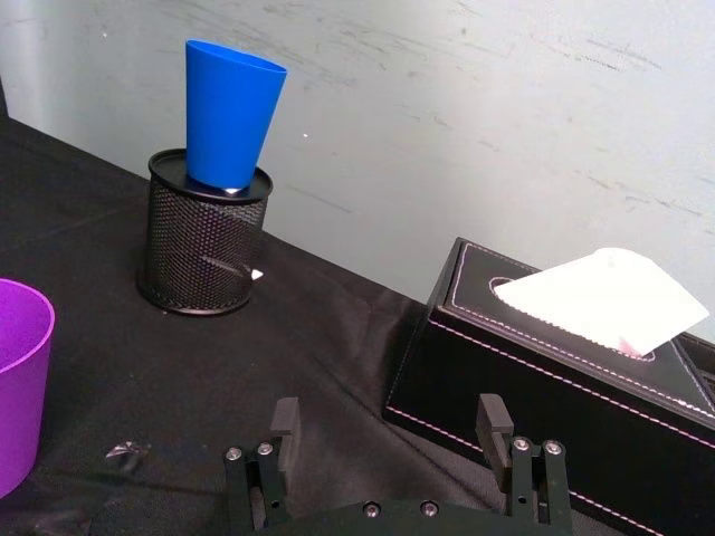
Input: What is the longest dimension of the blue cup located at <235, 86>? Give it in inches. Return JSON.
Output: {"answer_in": 3.7}
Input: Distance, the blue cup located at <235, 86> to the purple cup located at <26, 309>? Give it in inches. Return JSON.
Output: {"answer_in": 6.3}
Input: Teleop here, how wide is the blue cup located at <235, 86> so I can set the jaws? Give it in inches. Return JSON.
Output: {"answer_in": 2.0}
